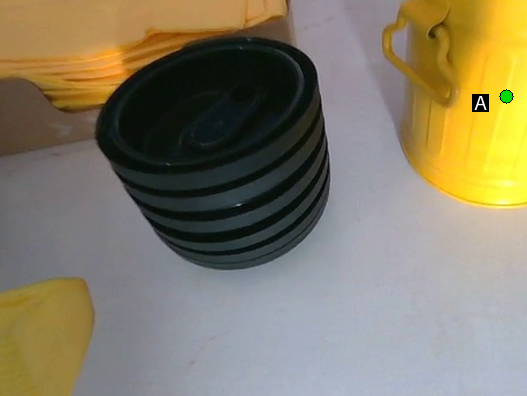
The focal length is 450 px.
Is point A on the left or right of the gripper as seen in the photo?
right
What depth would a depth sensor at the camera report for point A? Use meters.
0.164 meters
